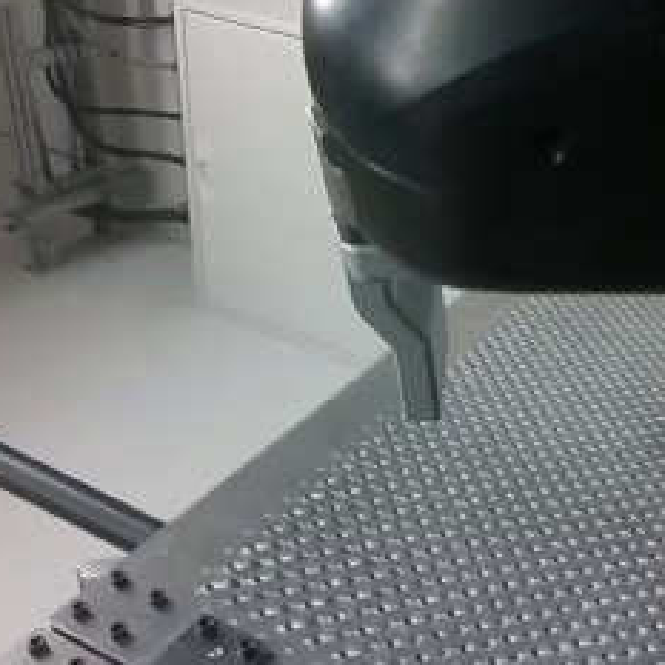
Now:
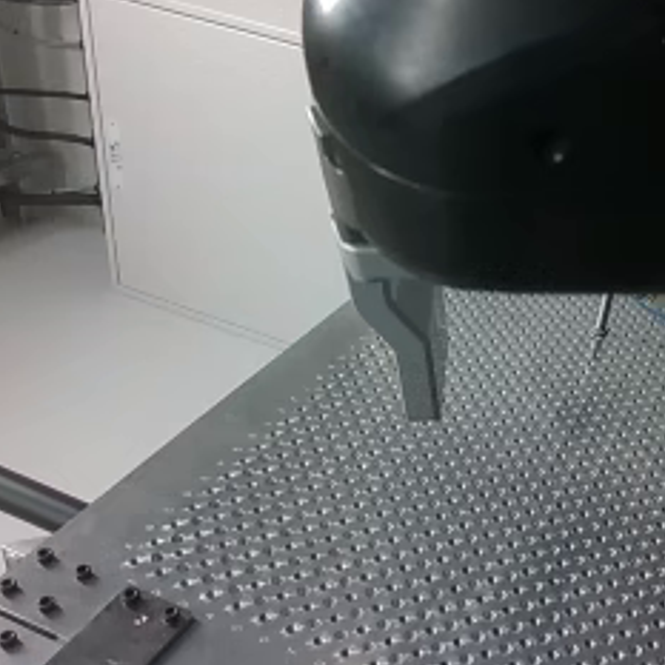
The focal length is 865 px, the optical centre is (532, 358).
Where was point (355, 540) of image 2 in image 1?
[442, 572]
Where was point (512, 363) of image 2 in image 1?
[606, 385]
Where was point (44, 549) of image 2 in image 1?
[118, 571]
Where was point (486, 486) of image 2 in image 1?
[581, 517]
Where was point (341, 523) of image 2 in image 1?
[426, 552]
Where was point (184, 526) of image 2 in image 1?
[263, 550]
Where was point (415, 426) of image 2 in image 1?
[504, 449]
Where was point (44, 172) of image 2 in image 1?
[136, 189]
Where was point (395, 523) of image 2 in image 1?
[484, 554]
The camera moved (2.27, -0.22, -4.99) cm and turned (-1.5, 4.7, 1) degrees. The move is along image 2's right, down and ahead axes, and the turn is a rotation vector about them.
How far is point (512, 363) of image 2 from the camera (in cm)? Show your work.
Match in image 1: (606, 385)
Lens distortion: small
With the camera's turn undone = (606, 385) rotated by (1.5, -4.7, -1) degrees = (535, 362)
Parallax in x = 535 - 512 = 23 px
Pixels from centre = 535 - 532 = 3 px
Depth = (focal length * move right - pixels from centre * move ahead) / parallax = (865 * 2.27 - 3 * (-4.99)) / 23 = (1963.55 - (-14.97)) / 23 = 1978.52 / 23 = 86.0 cm
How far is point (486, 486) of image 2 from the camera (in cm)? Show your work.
Match in image 1: (581, 517)
Lens distortion: small
With the camera's turn undone = (581, 517) rotated by (1.5, -4.7, -1) degrees = (512, 493)
Parallax in x = 512 - 486 = 26 px
Pixels from centre = 512 - 532 = -20 px
Depth = (focal length * move right - pixels from centre * move ahead) / parallax = (865 * 2.27 - (-20) * (-4.99)) / 26 = (1963.55 - 99.8) / 26 = 1863.75 / 26 = 71.7 cm
